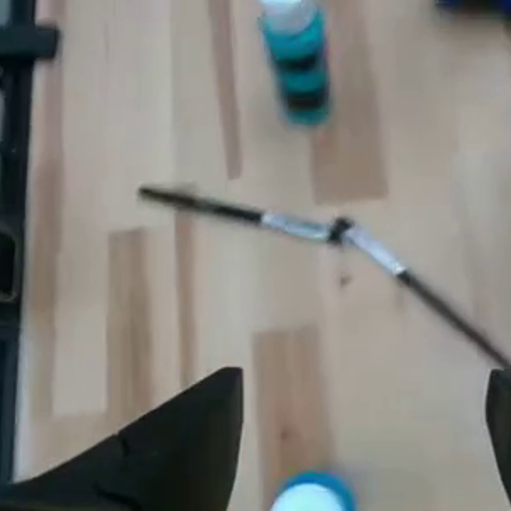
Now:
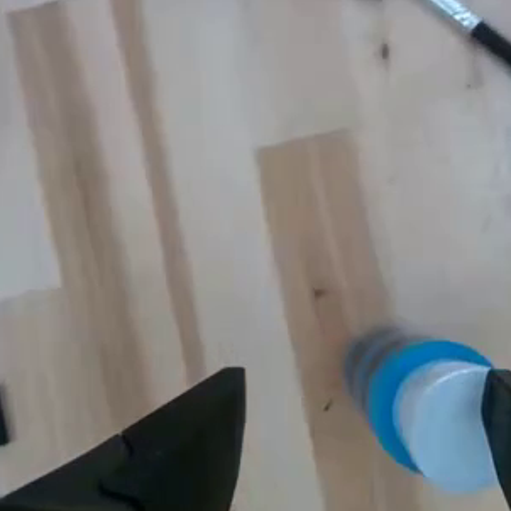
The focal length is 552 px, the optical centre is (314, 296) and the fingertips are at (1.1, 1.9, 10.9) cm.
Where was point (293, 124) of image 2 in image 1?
[279, 319]
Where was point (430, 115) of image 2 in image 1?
[370, 324]
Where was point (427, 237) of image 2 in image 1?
[362, 406]
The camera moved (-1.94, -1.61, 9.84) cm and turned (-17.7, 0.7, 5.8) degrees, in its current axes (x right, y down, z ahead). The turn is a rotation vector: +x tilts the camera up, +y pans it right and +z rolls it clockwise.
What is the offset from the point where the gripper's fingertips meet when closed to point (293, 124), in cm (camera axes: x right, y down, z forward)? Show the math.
In image 1: (279, 319)
Lens distortion: small
With the camera's turn undone = (279, 319) rotated by (17.7, -0.7, -5.8) degrees = (265, 149)
Parallax in x = 265 - 293 = -28 px
Pixels from centre = 265 - 314 = -49 px
Depth = (focal length · move right - pixels from centre · move ahead) / parallax = (552 · (-1.94) - (-49) · 9.84) / (-28) = (-1070.88 - (-482.16)) / (-28) = -588.72 / (-28) = 21.0 cm
Right of the camera = (x - centre x) · depth / focal length = (293 - 314) · 21.0 / 552 = -0.8 cm
Down from the camera = (y - centre y) · depth / focal length = (124 - 296) · 21.0 / 552 = -6.5 cm
Offset = (right, down, depth) - fingertips = (-0.8, -6.5, 21.0) - (1.1, 1.9, 10.9) = (-1.9, -8.4, 10.1) cm
Between the fingers? no
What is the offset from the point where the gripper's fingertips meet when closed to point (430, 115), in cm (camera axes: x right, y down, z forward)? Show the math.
In image 1: (370, 324)
Lens distortion: small
With the camera's turn undone = (370, 324) rotated by (17.7, -0.7, -5.8) degrees = (359, 145)
Parallax in x = 359 - 430 = -71 px
Pixels from centre = 359 - 314 = 45 px
Depth = (focal length · move right - pixels from centre · move ahead) / parallax = (552 · (-1.94) - 45 · 9.84) / (-71) = (-1070.88 - 442.8) / (-71) = -1513.68 / (-71) = 21.3 cm
Right of the camera = (x - centre x) · depth / focal length = (430 - 314) · 21.3 / 552 = 4.5 cm
Down from the camera = (y - centre y) · depth / focal length = (115 - 296) · 21.3 / 552 = -7.0 cm
Offset = (right, down, depth) - fingertips = (4.5, -7.0, 21.3) - (1.1, 1.9, 10.9) = (3.4, -8.9, 10.4) cm
Between the fingers? no
